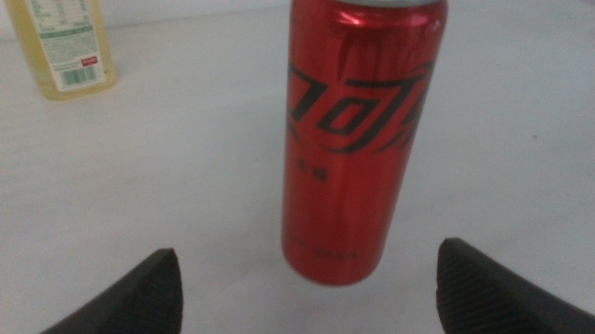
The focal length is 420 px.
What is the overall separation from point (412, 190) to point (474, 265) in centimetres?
19.5

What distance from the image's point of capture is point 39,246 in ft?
0.78

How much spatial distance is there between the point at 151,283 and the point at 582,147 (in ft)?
1.18

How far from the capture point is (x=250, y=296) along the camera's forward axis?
218mm

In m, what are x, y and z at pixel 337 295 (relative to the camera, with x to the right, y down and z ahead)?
(0.021, 0.068, 0.221)

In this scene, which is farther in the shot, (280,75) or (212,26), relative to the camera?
(212,26)

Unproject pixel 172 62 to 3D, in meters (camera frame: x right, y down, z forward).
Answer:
(-0.128, -0.107, 0.434)

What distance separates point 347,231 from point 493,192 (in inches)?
5.85

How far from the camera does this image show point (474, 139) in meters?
0.34

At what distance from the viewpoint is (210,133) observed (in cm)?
33.4

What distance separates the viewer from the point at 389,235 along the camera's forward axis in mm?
257

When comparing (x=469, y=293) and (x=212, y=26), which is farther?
(x=212, y=26)

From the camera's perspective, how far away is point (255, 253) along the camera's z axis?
9.44 inches

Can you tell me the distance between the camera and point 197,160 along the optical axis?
1.003ft

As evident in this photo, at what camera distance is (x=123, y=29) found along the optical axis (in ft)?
1.56

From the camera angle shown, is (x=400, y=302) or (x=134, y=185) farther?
(x=134, y=185)

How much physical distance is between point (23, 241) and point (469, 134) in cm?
32.3

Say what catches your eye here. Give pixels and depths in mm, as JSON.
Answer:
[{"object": "can", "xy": [357, 139], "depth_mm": 163}, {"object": "yellow bottle", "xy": [60, 46], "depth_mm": 331}]
